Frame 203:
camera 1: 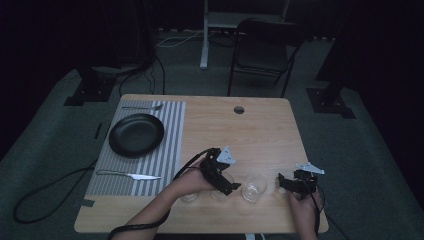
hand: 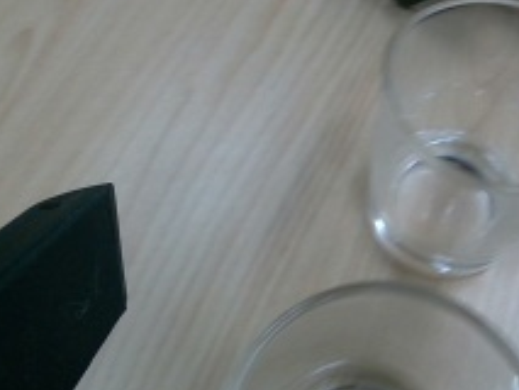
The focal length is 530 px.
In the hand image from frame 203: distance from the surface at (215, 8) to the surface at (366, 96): 0.10 metres
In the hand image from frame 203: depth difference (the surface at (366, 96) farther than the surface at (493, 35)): 0.08 metres
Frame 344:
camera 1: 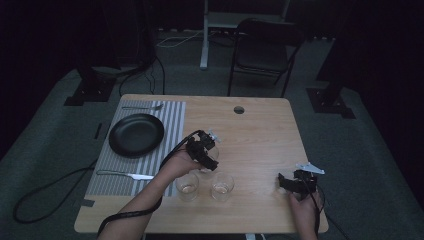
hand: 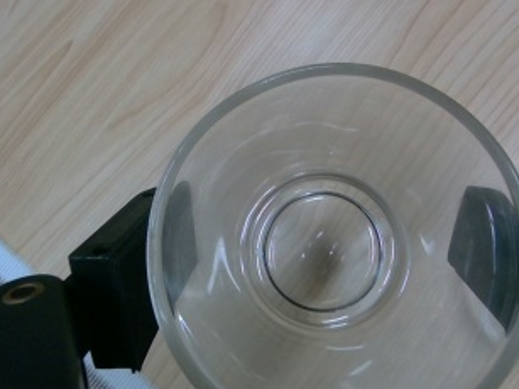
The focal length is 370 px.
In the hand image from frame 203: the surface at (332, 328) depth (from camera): 0.20 metres
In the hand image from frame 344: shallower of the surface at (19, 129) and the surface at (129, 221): the surface at (129, 221)
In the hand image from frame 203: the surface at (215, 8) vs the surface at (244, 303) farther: the surface at (215, 8)
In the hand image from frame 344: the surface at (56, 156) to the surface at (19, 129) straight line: 0.03 metres
